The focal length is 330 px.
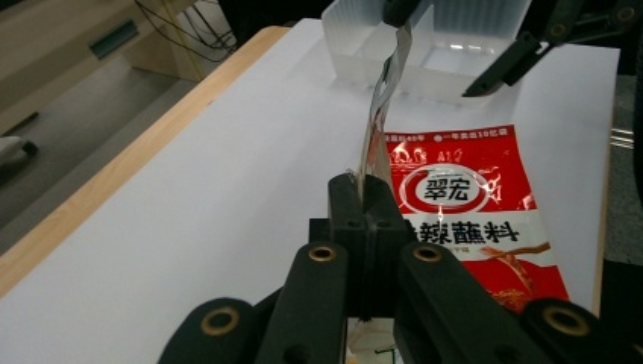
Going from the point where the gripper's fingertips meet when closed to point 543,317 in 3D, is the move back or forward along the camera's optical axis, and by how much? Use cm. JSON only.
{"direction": "back", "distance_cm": 5.8}

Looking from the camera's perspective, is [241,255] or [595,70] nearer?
[241,255]

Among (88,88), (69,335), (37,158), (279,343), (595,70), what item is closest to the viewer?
(279,343)

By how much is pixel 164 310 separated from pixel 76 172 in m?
1.437

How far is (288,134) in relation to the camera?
430 millimetres

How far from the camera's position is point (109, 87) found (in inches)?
71.24

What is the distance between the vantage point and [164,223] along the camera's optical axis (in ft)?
1.213

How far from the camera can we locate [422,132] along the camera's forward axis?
37.5 cm

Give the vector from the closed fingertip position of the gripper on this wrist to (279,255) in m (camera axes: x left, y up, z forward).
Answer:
(0.051, -0.064, 0.209)

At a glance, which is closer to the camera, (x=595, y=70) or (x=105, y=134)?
(x=595, y=70)

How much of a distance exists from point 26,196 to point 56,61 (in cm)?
59.8

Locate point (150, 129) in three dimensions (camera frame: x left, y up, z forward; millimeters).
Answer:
(271, 83, 518)

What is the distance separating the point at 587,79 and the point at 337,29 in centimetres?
31.9

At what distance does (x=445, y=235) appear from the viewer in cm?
30.0

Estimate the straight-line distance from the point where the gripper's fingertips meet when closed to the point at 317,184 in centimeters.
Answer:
25.7

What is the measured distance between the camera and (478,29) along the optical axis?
0.468m

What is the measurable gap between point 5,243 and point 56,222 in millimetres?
1166

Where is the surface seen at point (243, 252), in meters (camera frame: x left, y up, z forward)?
(0.079, -0.071, 0.330)

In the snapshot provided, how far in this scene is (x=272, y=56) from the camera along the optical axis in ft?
1.836

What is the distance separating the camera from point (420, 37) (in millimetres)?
476

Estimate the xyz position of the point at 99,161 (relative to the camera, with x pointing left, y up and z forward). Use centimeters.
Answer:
(97.2, 9.0, 142.6)

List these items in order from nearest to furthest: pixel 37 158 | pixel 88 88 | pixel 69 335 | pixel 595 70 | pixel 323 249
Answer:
1. pixel 323 249
2. pixel 69 335
3. pixel 595 70
4. pixel 37 158
5. pixel 88 88

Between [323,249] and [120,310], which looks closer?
[323,249]

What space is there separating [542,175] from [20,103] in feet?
4.915

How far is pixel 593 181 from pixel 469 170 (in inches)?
4.44

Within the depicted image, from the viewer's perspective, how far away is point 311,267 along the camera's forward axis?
67 mm

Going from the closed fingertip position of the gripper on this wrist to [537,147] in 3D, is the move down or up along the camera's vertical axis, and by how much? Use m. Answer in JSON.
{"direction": "up", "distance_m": 0.044}
